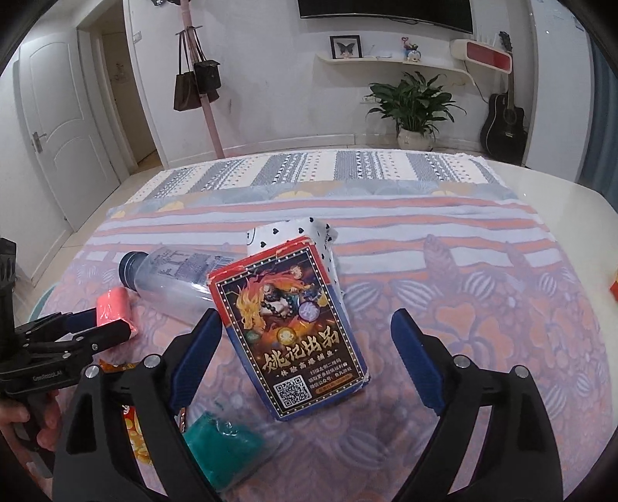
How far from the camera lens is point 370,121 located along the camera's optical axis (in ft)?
4.46

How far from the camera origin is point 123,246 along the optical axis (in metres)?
0.26

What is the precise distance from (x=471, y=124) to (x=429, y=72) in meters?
0.49

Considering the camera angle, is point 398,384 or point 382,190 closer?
point 398,384

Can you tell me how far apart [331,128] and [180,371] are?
162.2 centimetres

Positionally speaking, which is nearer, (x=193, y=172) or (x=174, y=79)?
(x=193, y=172)

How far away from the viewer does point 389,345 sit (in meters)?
0.14

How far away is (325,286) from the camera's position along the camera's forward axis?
119 mm

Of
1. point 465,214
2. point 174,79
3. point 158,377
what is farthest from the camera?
point 174,79

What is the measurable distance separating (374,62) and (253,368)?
1.60 m

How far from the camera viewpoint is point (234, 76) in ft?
3.94

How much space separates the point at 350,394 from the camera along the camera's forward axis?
0.11 m

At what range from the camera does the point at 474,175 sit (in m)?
0.30

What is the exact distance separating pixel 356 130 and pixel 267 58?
76.5cm

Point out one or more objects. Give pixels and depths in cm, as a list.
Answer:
- bottle (174, 274): 15.3 cm
- card box (290, 328): 11.3 cm

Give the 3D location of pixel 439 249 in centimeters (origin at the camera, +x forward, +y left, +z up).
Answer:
(19.2, -11.8, 0.1)

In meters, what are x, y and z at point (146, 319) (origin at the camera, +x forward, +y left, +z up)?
(0.179, 0.152, -0.064)

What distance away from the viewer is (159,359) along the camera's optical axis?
6.7cm
